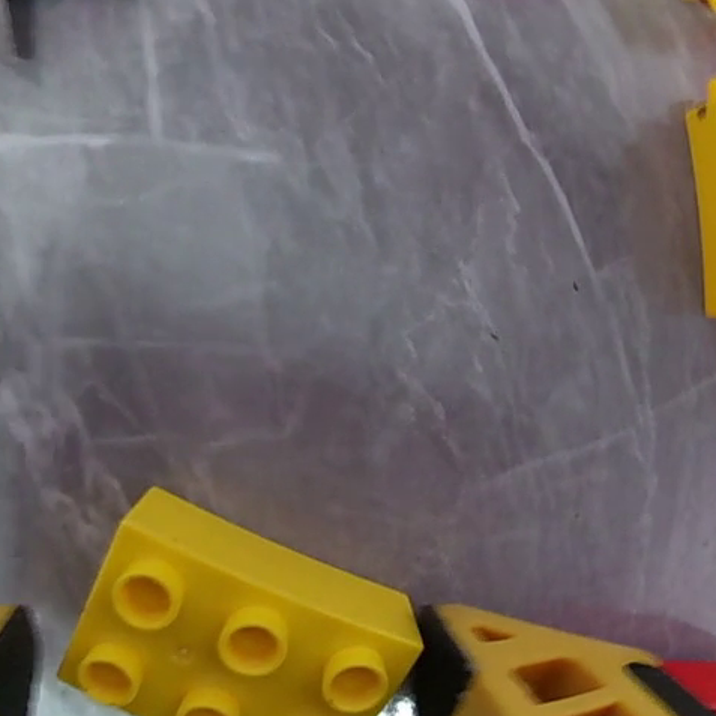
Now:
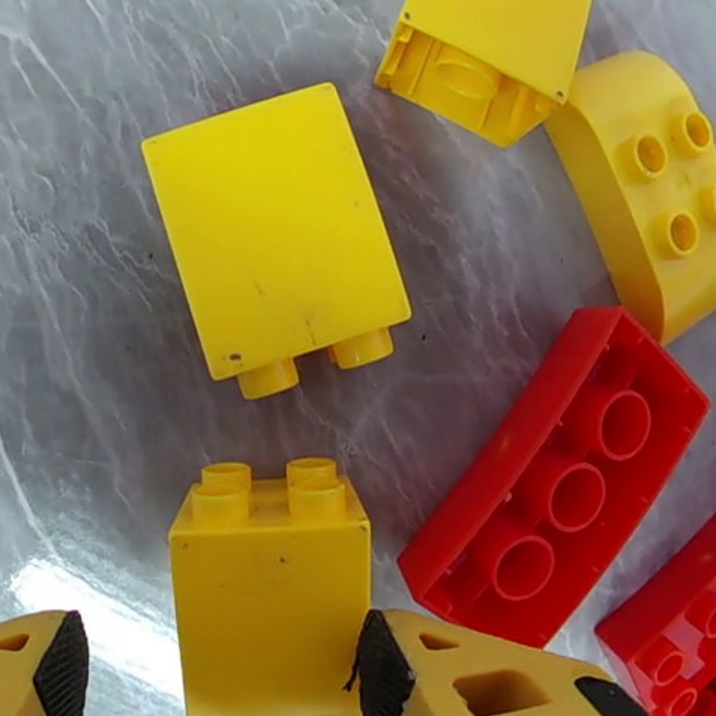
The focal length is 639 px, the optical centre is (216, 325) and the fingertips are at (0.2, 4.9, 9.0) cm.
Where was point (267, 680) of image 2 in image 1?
out of view
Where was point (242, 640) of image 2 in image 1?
out of view
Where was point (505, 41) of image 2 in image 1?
out of view
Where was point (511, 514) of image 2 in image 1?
out of view
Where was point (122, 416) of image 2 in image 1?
[607, 26]
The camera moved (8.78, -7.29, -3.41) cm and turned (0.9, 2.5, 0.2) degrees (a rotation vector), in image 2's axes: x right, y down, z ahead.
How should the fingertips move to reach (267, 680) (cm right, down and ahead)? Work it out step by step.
Same point in image 1: out of view, so can't triangulate
Estimated depth ≈ 9.4 cm
Right of the camera ≈ 0.9 cm
Down from the camera ≈ 6.0 cm
From the fingertips = (right, down, depth) - fingertips = (0.9, 6.0, 9.4) - (0.2, 4.9, 9.0) = (0.7, 1.1, 0.4) cm
Between the fingers? maybe
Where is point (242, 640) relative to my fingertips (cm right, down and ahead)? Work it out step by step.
Same point in image 1: out of view, so can't triangulate
Estimated depth ≈ 9.5 cm
Right of the camera ≈ 0.4 cm
Down from the camera ≈ 5.1 cm
From the fingertips = (right, down, depth) - fingertips = (0.4, 5.1, 9.5) - (0.2, 4.9, 9.0) = (0.2, 0.2, 0.5) cm
Between the fingers? yes
